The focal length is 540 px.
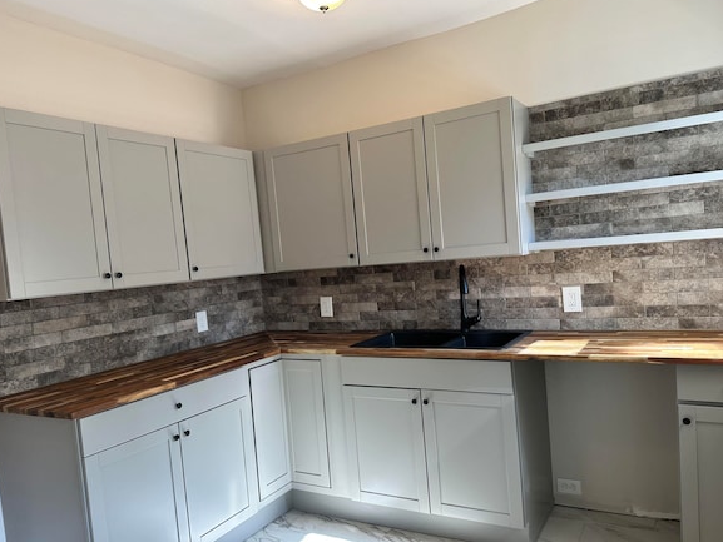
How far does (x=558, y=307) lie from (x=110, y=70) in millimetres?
2541

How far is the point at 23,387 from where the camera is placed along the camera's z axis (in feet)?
7.58

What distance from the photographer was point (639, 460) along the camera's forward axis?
2.54m

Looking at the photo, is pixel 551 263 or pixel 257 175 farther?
pixel 257 175

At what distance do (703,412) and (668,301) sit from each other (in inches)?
25.1

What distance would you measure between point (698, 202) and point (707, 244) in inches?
7.5

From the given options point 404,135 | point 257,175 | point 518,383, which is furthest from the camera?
point 257,175

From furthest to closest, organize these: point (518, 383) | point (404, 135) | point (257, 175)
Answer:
point (257, 175) > point (404, 135) > point (518, 383)

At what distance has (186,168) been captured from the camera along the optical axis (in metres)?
2.80

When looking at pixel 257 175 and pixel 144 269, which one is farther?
pixel 257 175

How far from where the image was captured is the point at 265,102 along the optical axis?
11.5 feet

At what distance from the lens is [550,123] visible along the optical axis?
263cm

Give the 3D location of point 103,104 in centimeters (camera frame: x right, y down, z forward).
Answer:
(-128, -83, 273)

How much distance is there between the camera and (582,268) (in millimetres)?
2603

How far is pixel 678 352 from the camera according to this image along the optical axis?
2.00 meters

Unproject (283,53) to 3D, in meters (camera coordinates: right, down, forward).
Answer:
(-0.43, -1.20, 3.01)

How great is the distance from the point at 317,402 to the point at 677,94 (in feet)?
7.23

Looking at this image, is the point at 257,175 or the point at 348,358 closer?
the point at 348,358

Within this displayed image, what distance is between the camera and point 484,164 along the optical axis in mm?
2532

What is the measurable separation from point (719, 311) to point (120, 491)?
8.43 ft

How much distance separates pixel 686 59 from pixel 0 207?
2840 millimetres

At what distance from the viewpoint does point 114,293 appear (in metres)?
2.70

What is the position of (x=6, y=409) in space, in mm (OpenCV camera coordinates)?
(-1360, 534, 2082)
